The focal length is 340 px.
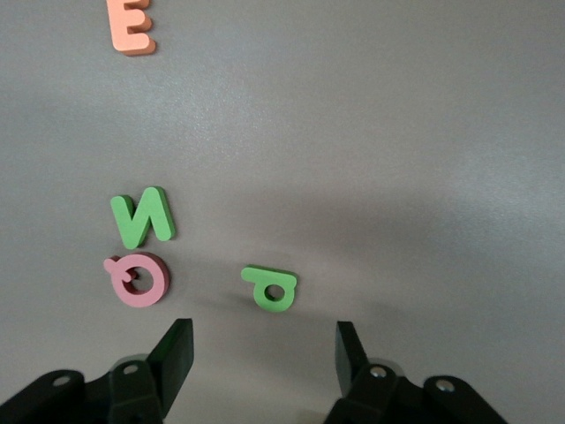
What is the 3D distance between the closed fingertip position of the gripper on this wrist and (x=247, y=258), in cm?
5.6

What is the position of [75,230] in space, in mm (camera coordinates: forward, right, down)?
(205, -127, 9)

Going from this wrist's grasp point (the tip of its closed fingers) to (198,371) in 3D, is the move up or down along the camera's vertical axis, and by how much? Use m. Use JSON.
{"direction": "down", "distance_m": 0.036}

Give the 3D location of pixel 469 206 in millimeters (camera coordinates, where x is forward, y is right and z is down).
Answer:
(195, 105, -5)

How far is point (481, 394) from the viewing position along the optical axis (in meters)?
0.211

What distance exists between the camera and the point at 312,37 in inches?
7.25

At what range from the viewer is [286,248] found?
20.2 centimetres

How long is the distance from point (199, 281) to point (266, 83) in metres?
0.122

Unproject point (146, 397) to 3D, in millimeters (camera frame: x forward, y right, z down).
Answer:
(91, -37, 49)

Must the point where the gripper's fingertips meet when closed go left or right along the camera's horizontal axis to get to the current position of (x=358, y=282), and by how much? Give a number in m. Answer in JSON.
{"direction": "right", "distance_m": 0.054}

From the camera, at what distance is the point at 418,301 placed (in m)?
0.204

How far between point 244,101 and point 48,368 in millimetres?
211

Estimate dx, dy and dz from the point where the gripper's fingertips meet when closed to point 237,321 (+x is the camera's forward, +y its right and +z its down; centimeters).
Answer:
(4.6, -1.9, 0.3)

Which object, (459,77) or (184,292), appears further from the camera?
(184,292)

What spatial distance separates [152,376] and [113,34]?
0.172 m

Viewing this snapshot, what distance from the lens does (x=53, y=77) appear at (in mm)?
192

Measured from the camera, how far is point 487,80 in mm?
184

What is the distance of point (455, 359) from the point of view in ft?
0.684

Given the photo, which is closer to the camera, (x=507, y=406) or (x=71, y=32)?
(x=71, y=32)

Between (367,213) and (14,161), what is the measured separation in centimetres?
21.0

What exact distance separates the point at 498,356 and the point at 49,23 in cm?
32.4

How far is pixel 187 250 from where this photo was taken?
0.204 meters

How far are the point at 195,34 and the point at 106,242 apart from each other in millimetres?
131

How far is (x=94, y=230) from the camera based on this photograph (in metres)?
0.205

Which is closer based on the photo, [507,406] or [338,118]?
[338,118]
